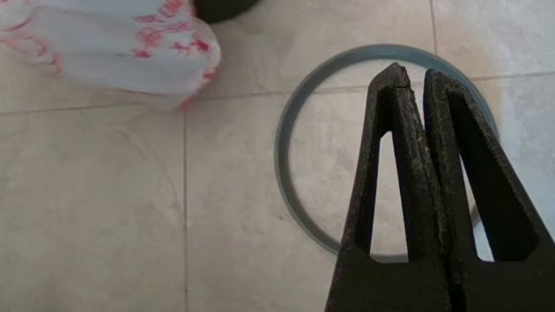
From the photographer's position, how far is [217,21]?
0.692m

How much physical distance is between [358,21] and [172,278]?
0.365 metres

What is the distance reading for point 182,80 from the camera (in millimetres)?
534

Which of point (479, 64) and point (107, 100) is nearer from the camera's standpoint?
point (479, 64)

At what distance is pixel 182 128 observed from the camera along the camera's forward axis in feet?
2.287

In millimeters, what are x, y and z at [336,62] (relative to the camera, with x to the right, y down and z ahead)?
(70, -112, 667)

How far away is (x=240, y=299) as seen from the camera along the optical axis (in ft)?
2.168

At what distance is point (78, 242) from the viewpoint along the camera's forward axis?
70.3 centimetres

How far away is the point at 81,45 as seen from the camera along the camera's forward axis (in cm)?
46.9

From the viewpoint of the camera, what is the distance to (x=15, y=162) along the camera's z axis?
72.8cm

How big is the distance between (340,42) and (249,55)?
11.0cm

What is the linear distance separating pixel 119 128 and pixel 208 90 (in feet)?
0.371

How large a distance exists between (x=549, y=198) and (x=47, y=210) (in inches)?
22.73

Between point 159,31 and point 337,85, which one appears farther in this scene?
point 337,85

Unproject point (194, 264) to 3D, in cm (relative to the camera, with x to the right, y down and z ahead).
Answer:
(-9.0, 12.1, 67.5)

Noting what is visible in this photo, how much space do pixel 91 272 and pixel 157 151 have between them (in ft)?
0.502

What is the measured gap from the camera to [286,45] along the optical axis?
685 mm

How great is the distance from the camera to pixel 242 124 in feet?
2.243

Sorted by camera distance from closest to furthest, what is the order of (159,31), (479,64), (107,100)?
(159,31) < (479,64) < (107,100)

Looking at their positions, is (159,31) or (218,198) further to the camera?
(218,198)

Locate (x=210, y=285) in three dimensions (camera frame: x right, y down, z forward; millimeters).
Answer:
(-71, 143, 669)

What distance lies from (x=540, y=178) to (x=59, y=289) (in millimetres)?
559

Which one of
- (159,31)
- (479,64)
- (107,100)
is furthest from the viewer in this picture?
(107,100)
